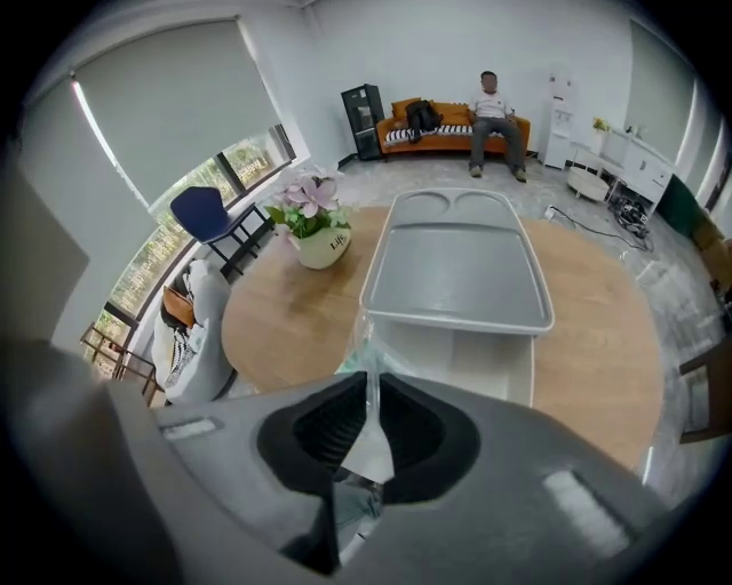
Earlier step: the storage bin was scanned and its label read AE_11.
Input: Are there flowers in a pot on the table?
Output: Yes, there are.
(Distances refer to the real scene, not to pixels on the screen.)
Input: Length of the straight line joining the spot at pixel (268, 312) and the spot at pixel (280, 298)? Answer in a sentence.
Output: That's roughly 4.0 cm.
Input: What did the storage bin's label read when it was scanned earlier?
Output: AE_11
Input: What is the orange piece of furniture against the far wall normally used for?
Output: Sitting on
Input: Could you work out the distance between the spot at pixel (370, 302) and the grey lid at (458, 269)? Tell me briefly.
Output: Around 10.6 cm, point to point.
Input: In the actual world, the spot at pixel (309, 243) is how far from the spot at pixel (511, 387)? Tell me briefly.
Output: Looks like 39.0 cm.
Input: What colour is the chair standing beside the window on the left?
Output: The chair is dark blue.
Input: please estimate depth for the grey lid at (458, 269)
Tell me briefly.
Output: Maybe 18.0 cm.
